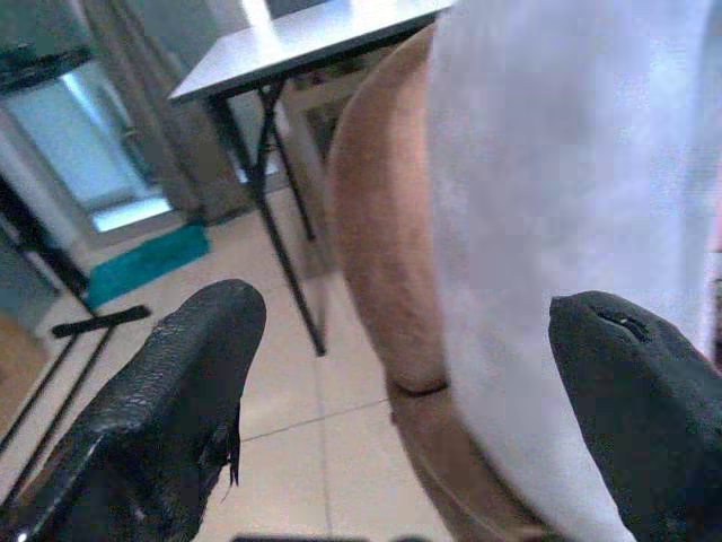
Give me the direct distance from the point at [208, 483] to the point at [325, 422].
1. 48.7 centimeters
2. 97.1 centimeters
2. 97.1 centimeters
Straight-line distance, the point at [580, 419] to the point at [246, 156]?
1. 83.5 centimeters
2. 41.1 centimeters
1. 83.5 centimeters
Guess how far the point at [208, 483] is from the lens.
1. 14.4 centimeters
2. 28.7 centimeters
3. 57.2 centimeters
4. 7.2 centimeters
4. 7.2 centimeters
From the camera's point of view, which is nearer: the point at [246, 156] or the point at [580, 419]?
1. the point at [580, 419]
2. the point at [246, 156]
1. the point at [580, 419]
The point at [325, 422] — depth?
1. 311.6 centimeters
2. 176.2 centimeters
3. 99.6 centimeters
3. 99.6 centimeters
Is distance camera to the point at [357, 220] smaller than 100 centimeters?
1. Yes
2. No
1. Yes
